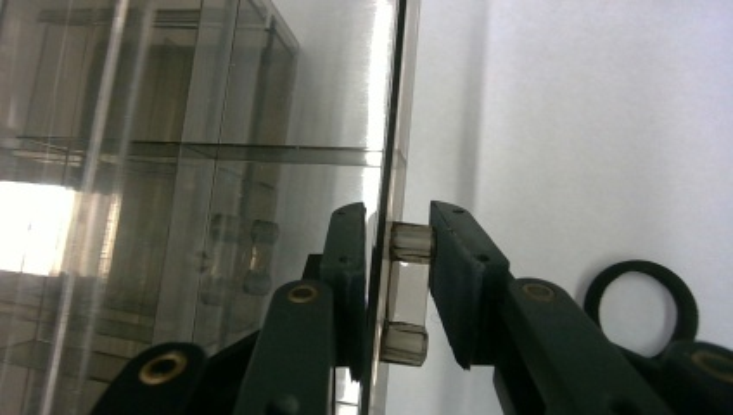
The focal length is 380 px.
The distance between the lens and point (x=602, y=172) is 176 millimetres.
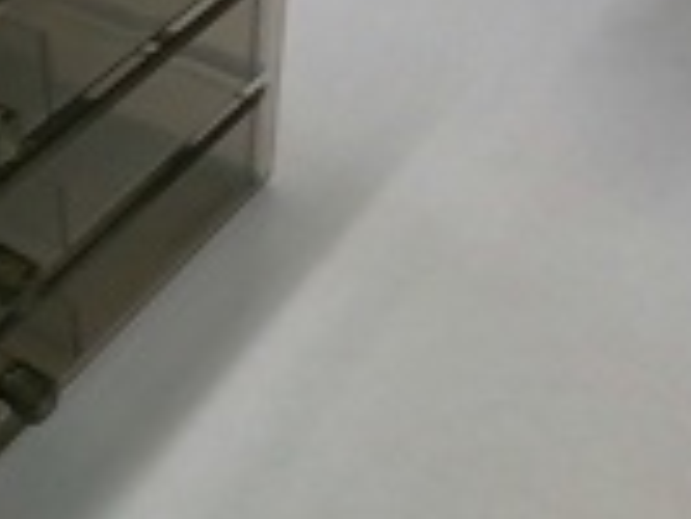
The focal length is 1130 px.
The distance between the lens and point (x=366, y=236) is 300 millimetres.
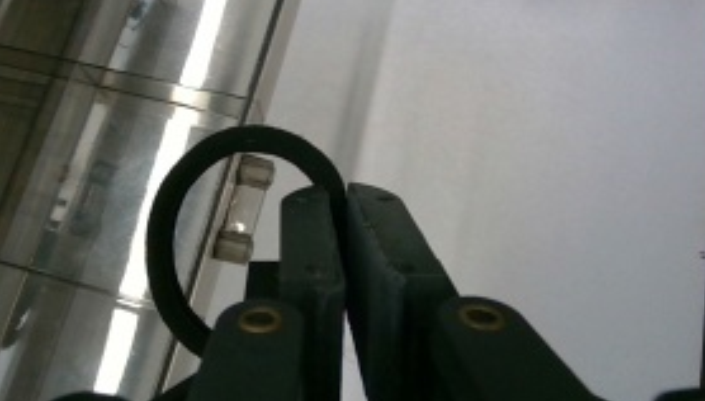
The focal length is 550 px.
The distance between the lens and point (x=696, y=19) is 272 millimetres.
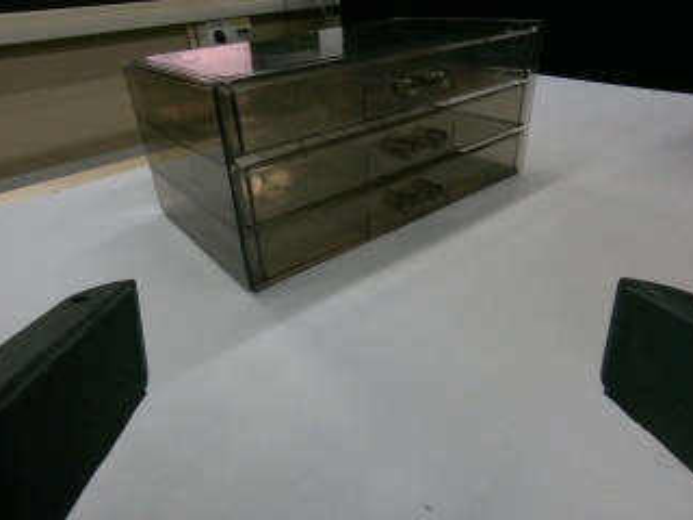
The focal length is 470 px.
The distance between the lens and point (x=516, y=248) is 270 millimetres.
